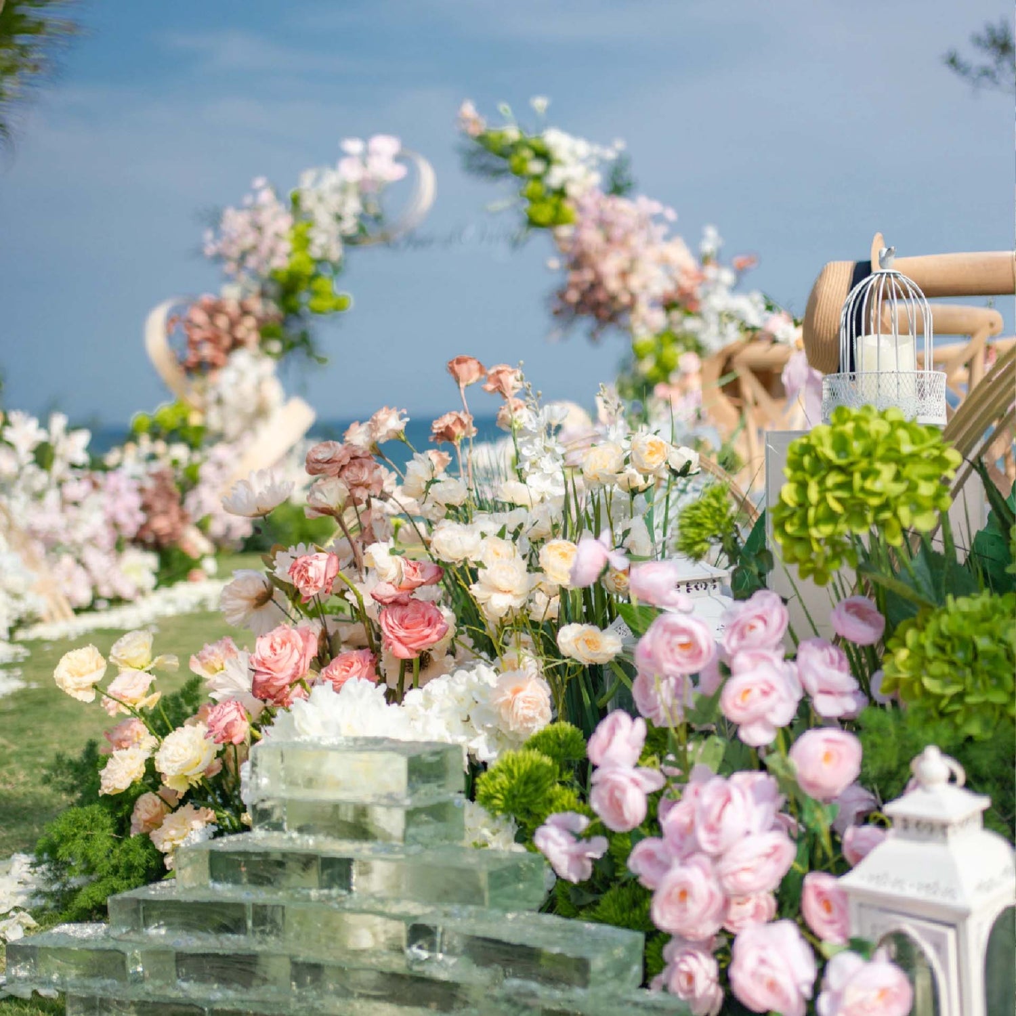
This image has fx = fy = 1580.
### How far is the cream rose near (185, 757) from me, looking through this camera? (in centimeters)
176.9

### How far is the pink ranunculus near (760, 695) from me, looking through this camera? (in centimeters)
124.1

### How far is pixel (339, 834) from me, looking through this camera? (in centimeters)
149.1

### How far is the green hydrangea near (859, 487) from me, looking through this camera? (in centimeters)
123.1

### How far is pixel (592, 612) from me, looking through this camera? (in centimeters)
178.4

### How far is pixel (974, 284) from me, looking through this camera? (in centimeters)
171.0

